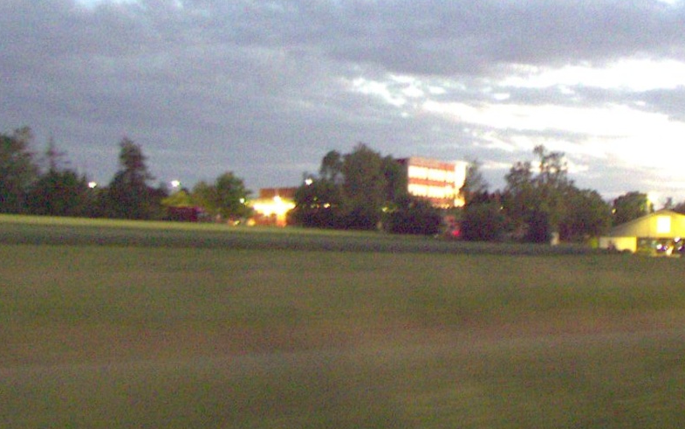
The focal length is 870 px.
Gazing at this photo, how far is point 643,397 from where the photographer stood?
25.7 ft

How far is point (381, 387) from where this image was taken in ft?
20.6

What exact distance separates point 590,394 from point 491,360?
40.3 inches

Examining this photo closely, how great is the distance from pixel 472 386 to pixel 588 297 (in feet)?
32.1

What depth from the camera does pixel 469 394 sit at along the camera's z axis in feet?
24.0

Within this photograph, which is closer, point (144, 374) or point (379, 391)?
point (144, 374)

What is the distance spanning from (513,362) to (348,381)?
2316mm

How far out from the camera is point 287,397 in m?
7.15

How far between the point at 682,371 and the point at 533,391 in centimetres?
164

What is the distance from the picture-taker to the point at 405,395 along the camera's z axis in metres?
7.47

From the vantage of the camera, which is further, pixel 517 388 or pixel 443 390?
pixel 517 388

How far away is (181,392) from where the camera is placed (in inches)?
253

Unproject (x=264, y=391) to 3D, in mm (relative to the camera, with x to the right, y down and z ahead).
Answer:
(-611, 1366, 6990)

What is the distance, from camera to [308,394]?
271 inches

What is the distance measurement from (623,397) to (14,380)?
522cm

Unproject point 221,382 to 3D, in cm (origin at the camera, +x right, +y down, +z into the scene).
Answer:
(-94, 126, 684)

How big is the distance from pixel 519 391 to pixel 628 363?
5.22 feet

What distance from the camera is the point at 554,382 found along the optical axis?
8038 mm

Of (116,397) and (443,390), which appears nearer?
(116,397)

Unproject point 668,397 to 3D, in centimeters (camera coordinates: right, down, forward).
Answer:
(323, 174, 823)

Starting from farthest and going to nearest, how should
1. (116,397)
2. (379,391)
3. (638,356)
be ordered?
1. (638,356)
2. (379,391)
3. (116,397)

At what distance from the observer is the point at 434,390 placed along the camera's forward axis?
7.41 meters

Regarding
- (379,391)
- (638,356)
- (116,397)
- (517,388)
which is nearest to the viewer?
(116,397)
